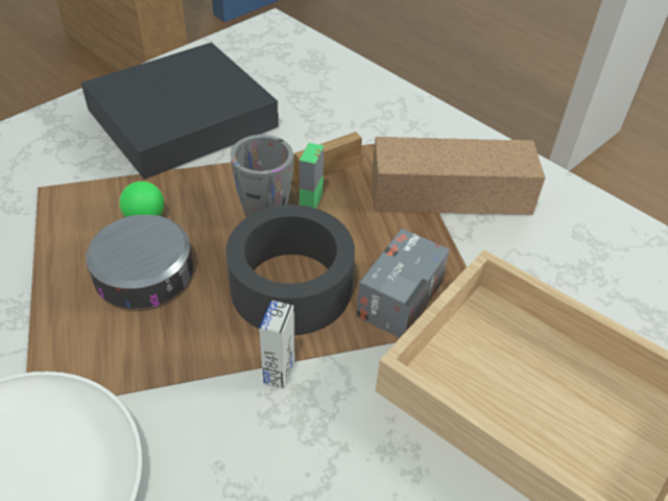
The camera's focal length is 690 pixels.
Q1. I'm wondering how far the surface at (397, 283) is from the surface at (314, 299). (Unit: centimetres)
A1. around 6.7cm

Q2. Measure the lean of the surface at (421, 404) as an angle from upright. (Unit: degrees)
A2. around 0°

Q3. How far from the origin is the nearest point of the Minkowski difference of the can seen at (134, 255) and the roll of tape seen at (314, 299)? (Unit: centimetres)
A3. around 3.4cm

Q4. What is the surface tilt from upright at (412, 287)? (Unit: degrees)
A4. around 90°

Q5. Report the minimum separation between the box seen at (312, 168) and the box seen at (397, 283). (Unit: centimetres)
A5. around 9.7cm

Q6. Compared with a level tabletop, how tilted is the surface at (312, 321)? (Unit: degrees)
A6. around 90°

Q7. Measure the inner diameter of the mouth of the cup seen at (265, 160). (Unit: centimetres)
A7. around 4.7cm

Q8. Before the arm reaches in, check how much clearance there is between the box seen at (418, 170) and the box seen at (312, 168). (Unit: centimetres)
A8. around 5.0cm

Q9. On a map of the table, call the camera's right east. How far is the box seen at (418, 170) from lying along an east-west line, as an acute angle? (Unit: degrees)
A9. around 0°

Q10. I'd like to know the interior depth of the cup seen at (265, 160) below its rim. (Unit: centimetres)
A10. around 6.9cm

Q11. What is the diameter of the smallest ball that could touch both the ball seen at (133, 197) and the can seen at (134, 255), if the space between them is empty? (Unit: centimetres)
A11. around 0.8cm

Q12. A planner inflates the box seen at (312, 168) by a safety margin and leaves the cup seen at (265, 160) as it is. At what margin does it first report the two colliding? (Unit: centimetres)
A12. around 0.6cm

